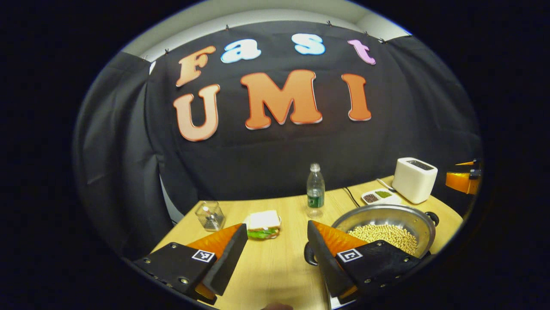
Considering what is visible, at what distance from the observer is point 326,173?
2.258 feet

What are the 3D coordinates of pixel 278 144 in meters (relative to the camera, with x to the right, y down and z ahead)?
(0.018, -0.068, 0.665)

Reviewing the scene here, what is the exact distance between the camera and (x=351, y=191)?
1.747 feet

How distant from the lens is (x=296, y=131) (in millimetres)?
642

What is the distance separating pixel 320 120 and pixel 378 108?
0.38 meters

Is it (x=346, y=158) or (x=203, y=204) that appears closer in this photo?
(x=203, y=204)

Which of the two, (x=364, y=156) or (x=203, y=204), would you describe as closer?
(x=203, y=204)

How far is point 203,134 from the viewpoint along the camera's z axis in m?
0.67

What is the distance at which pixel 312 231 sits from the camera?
0.12m

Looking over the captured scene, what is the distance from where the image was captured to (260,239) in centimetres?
36.9

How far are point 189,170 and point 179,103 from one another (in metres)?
0.48

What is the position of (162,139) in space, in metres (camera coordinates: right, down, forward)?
(-0.737, -0.131, 0.673)

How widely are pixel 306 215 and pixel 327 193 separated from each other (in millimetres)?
185

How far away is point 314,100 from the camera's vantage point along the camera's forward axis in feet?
1.95

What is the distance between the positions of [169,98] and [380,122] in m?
1.30

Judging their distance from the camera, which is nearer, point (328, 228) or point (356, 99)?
point (328, 228)

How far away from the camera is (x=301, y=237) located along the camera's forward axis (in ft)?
1.15

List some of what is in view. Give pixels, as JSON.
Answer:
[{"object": "pot", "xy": [386, 217]}]
